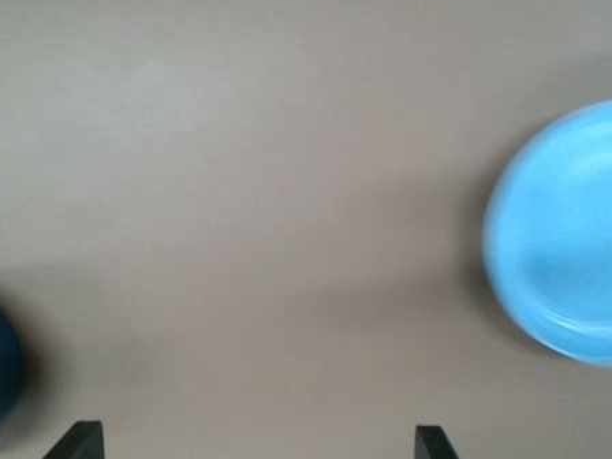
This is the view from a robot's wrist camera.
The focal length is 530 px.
So how far is the surface at x=40, y=276 from the surface at x=597, y=22? Give it in mm.
Answer: ~494 mm
Which is closest to the camera between the surface at x=597, y=22 and the surface at x=40, y=276?
Answer: the surface at x=597, y=22
What distance separates the surface at x=53, y=59 from the camera? Give it in mm.
Answer: ~430 mm
what is distance of the surface at x=552, y=286 to the camera
Give it in mm.
Answer: ~412 mm
what is distance of the surface at x=67, y=219 to the camera
Give it in mm.
Answer: ~452 mm
